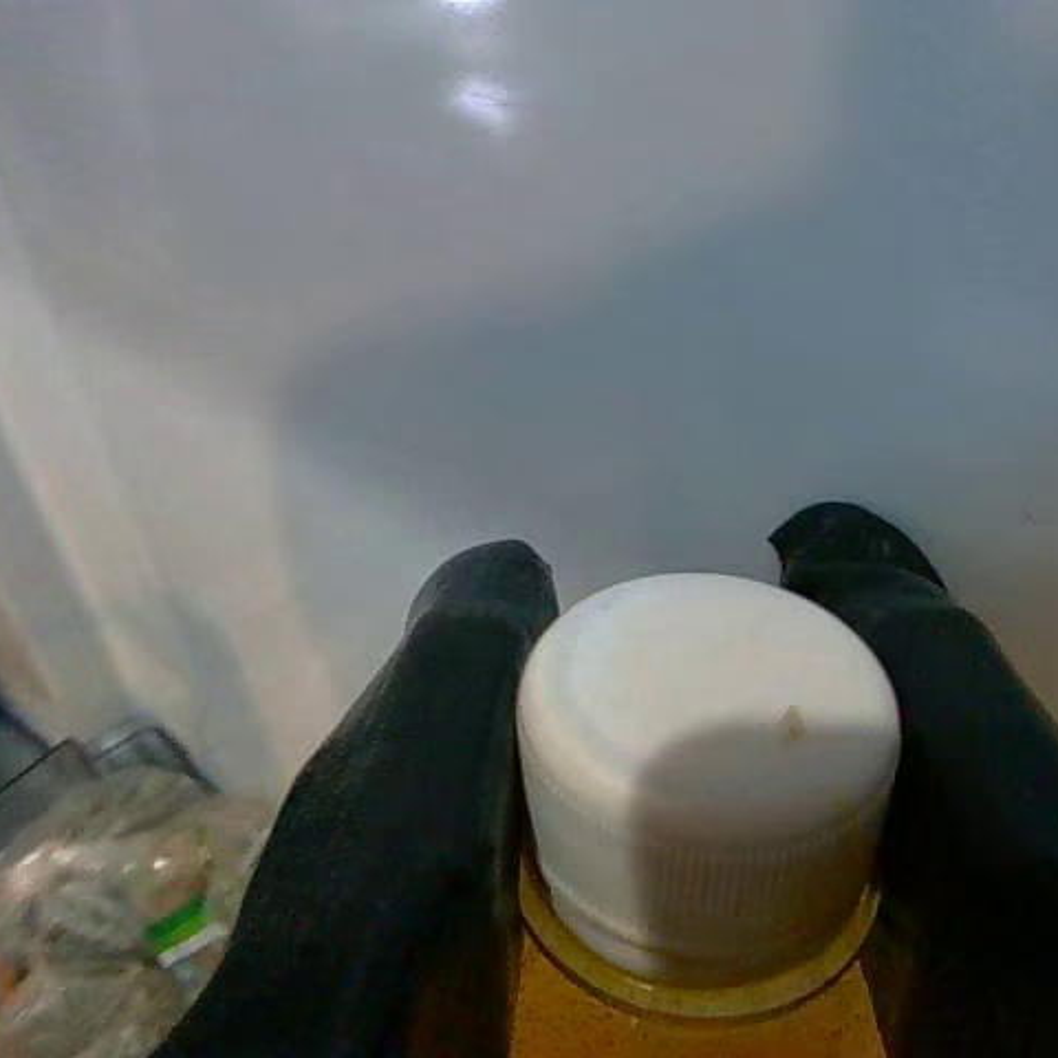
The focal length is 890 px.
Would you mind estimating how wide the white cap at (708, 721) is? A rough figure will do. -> That'd be about 1 inch.
